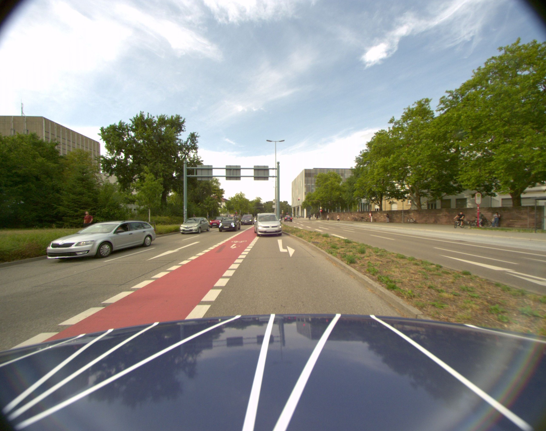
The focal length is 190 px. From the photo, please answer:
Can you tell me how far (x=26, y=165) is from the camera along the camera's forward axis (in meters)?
20.5

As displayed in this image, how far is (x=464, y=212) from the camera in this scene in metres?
24.2

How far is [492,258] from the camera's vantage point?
742cm

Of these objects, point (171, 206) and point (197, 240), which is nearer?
point (197, 240)

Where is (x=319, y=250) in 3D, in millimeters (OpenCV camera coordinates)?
(2023, 1496, 8375)

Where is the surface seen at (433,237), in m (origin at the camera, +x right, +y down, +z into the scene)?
(12.75, 1.75, 15.39)

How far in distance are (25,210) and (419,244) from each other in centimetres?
3535

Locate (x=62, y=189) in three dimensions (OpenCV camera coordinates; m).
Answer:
(-24.33, -2.94, 22.41)

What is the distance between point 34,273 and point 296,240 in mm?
10740

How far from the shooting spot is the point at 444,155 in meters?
22.5

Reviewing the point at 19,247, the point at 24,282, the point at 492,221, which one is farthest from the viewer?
the point at 492,221

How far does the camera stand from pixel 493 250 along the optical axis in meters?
9.61

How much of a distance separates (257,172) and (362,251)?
56.5 ft

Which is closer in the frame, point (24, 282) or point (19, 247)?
point (24, 282)

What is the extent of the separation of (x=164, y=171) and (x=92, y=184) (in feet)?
27.0

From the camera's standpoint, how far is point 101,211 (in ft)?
71.2

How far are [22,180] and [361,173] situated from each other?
155ft

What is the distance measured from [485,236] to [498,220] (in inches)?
449

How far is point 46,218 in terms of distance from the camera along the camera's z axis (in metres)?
20.9

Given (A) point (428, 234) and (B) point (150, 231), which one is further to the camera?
(A) point (428, 234)

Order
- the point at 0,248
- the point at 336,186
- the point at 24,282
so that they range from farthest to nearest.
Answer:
the point at 336,186
the point at 0,248
the point at 24,282

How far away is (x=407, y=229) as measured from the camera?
22373 mm

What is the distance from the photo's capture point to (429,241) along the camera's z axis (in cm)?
1309
